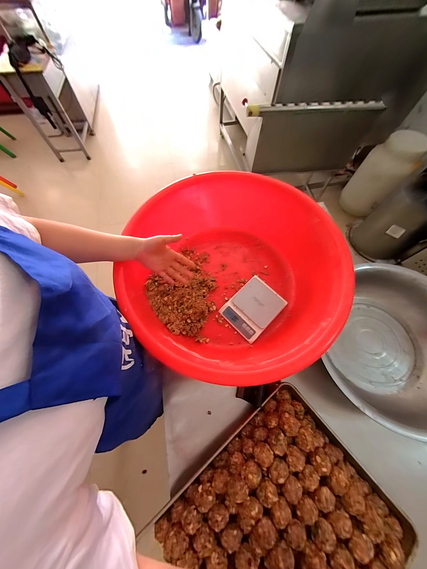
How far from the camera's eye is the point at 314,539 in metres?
0.387

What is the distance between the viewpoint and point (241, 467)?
16.86 inches

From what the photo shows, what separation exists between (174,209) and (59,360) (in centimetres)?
58.7

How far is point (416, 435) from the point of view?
17.37 inches

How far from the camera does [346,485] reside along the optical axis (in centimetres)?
41.4

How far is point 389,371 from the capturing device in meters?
0.585

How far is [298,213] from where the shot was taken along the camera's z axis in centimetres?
64.1

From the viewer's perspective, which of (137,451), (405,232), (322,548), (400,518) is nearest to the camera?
(322,548)

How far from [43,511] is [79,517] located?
59mm

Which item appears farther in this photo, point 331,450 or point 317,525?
point 331,450

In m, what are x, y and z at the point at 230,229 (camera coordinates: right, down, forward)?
(0.071, -0.224, 0.768)

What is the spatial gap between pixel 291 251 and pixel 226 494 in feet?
2.310

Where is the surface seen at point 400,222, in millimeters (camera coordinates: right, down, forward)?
(1536, -506, 1539)

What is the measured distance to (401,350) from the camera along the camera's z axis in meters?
0.616

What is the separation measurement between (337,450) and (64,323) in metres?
0.681

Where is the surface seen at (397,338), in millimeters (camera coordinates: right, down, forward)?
(623, 183, 633)

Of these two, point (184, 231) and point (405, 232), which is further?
point (405, 232)

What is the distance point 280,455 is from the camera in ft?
1.436

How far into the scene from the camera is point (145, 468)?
104.0 cm

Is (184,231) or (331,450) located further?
(184,231)

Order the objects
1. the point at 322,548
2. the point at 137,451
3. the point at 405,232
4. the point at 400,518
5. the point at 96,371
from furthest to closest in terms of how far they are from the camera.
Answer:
the point at 405,232 → the point at 137,451 → the point at 400,518 → the point at 322,548 → the point at 96,371

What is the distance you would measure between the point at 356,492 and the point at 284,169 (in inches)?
73.88

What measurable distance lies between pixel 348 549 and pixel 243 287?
24.32 inches
